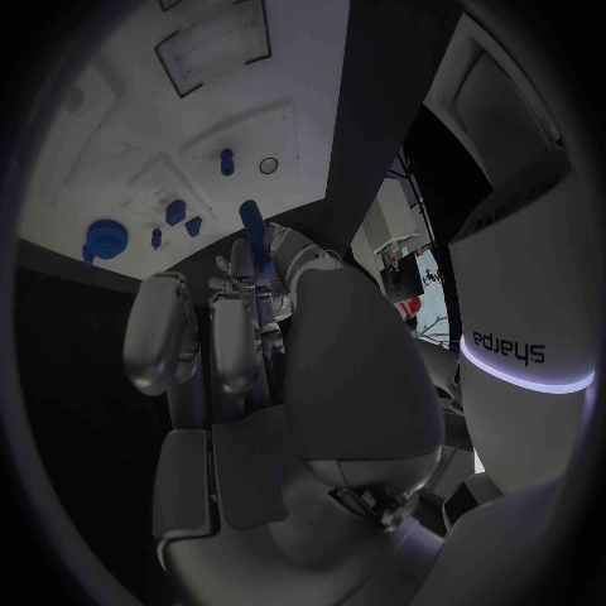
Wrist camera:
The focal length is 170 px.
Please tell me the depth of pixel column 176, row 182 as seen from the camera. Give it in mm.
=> 139 millimeters
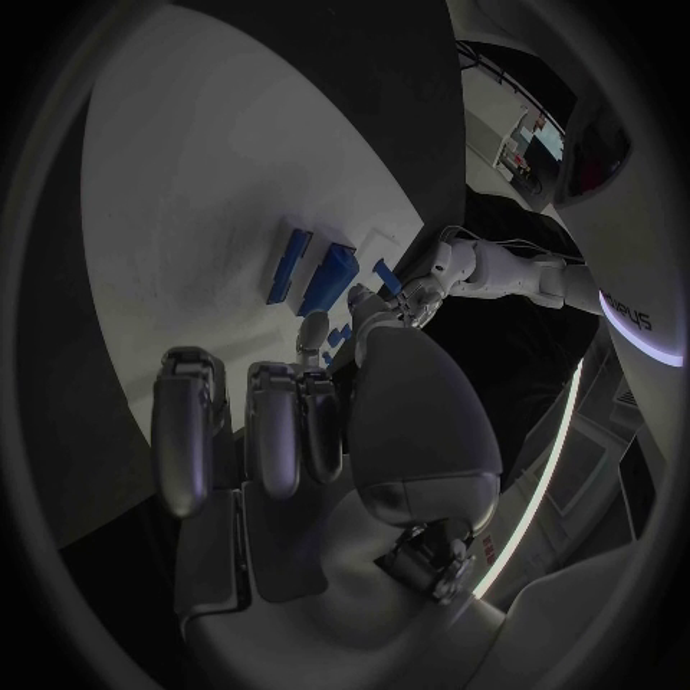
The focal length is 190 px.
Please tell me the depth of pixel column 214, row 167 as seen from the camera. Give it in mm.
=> 64 millimeters
